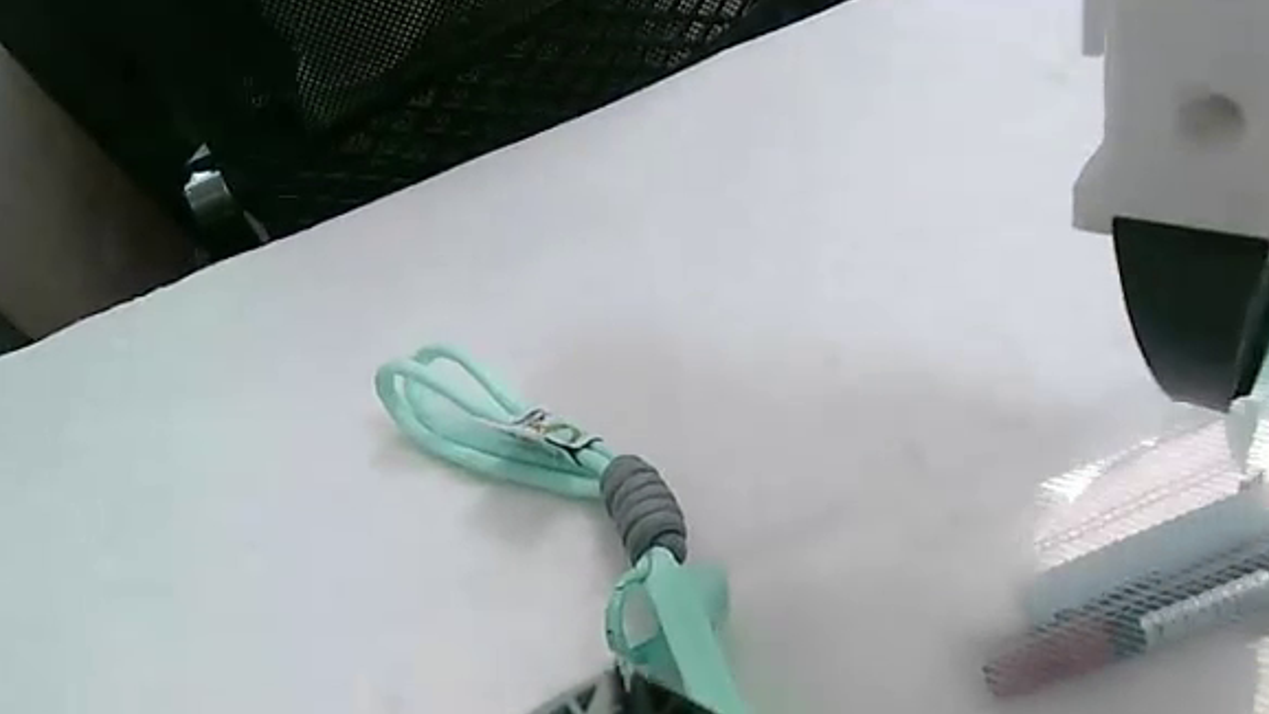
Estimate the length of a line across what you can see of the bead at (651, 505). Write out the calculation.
True span ≈ 1.8 cm
Edges: (614, 522), (674, 496)
Span in the image = √((674 - 614)² + (522 - 496)²) = 65 px
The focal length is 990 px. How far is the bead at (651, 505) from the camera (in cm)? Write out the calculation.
Distance = focal length × true span / span in the image = 990 × 1.8 / 65 = 27.4 cm
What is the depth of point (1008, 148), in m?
0.351
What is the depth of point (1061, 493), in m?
0.255
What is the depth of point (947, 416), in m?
0.281
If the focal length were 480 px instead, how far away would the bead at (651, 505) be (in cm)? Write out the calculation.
Distance = focal length × true span / span in the image = 480 × 1.8 / 65 = 13.3 cm
